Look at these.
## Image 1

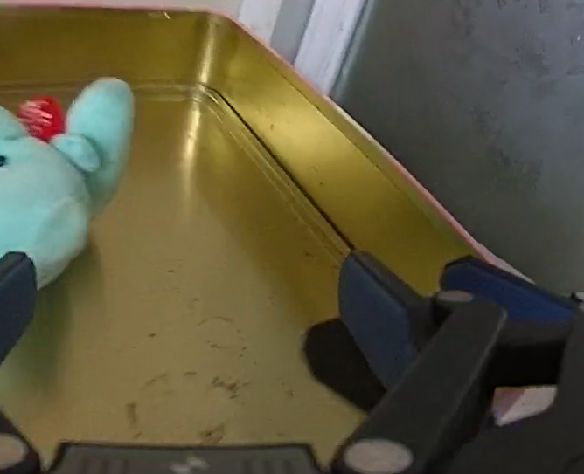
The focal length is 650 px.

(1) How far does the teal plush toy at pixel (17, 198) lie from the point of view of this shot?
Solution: 0.228 m.
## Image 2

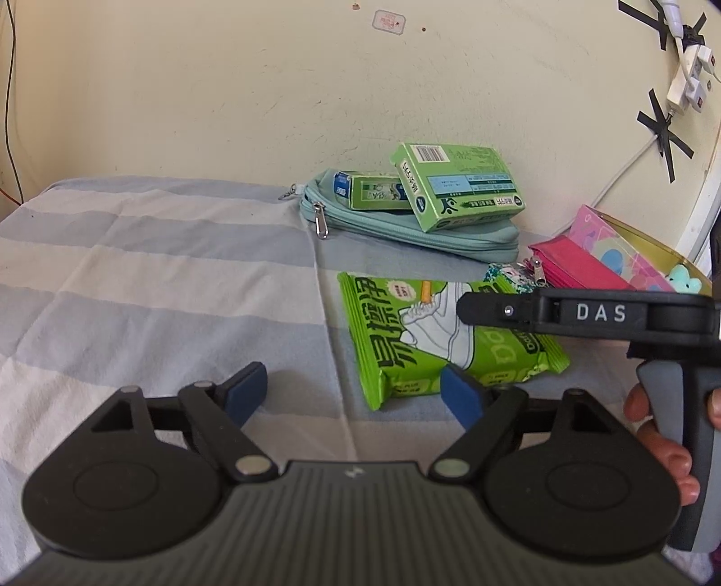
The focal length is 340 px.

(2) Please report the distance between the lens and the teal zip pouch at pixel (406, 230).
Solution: 0.276 m.
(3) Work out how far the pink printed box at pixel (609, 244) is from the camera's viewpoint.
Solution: 0.314 m.
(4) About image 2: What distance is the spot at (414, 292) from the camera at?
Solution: 0.185 m.
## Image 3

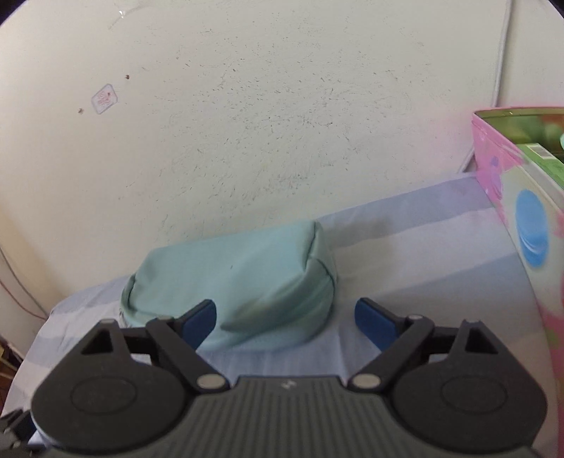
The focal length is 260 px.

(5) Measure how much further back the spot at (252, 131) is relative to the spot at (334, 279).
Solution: 0.057 m.
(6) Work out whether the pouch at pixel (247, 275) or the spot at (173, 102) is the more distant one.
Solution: The spot at (173, 102).
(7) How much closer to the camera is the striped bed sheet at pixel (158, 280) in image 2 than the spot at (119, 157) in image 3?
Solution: 0.034 m.
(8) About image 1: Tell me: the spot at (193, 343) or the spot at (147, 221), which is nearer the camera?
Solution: The spot at (193, 343).
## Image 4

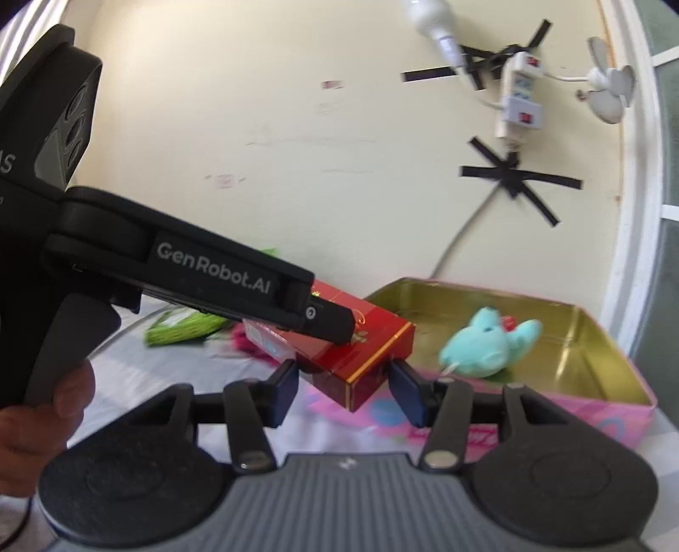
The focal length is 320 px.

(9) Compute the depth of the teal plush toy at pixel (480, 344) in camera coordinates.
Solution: 0.305 m.
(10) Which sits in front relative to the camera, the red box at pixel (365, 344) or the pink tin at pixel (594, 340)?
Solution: The red box.
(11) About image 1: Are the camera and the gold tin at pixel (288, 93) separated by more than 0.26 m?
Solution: Yes.
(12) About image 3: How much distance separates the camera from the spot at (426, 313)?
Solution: 0.130 m.
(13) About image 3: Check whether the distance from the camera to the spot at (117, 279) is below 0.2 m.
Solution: No.
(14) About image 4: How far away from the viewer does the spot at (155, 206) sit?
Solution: 0.557 m.
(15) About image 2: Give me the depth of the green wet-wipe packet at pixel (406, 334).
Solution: 0.160 m.
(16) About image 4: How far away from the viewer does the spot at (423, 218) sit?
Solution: 0.484 m.
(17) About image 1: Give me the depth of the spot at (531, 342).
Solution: 0.096 m.
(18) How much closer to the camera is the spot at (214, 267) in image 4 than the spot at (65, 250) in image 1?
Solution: 0.147 m.
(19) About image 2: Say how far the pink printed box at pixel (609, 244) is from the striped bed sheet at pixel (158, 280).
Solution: 0.453 m.
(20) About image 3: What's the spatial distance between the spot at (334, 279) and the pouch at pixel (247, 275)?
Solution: 0.057 m.
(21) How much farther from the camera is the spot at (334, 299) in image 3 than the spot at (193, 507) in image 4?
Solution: 0.126 m.
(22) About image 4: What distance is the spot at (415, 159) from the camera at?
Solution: 0.459 m.
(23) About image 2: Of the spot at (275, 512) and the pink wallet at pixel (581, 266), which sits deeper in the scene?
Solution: The pink wallet at pixel (581, 266).
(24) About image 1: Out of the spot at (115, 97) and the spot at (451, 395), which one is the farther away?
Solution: The spot at (115, 97).
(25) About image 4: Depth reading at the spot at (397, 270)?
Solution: 0.515 m.
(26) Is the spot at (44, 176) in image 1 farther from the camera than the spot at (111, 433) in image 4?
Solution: Yes.
